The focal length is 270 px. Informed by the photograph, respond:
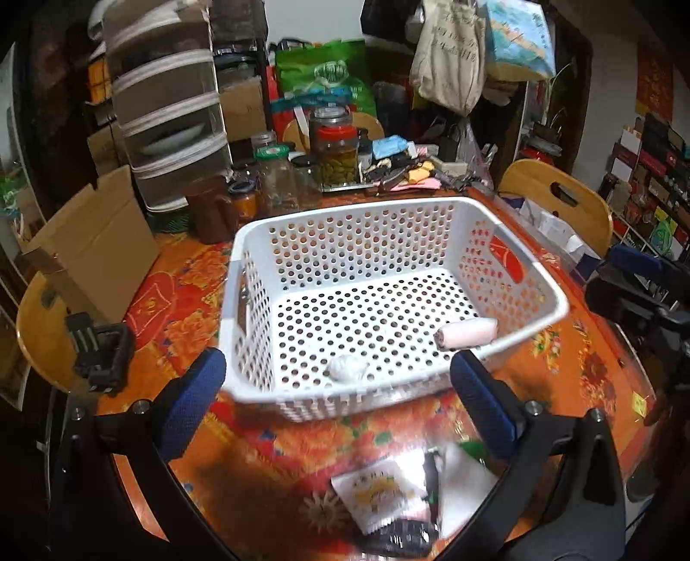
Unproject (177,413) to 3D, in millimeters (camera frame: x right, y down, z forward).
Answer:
(-52, 46, 65)

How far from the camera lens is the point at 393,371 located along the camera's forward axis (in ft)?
0.887

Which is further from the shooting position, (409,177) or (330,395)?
(409,177)

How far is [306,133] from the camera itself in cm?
89.3

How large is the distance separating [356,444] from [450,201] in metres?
0.308

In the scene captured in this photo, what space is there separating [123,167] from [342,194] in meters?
0.471

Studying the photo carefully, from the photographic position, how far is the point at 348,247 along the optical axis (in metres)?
0.343

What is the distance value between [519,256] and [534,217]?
0.532 m

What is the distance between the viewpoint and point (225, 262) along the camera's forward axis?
43.3cm

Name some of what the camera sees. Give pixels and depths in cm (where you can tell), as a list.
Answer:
- white perforated basket [556, 302]: 18.4 cm
- crumpled white wad [347, 369]: 26.0 cm
- pink rolled cloth [468, 335]: 27.2 cm
- yellow-printed sachet [380, 492]: 16.5 cm
- cardboard box [99, 242]
- brown mug [211, 212]: 43.6 cm

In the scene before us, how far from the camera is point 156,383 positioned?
10.47 inches

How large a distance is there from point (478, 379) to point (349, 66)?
3.604 feet

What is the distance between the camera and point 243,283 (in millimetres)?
243

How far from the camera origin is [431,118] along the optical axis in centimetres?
90.6

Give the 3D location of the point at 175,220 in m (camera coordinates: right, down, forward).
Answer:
(-0.355, -0.114, 0.496)

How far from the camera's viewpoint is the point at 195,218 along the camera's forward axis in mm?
443

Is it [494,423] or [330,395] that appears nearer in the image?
[494,423]

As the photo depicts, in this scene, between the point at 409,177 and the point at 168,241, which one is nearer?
the point at 168,241
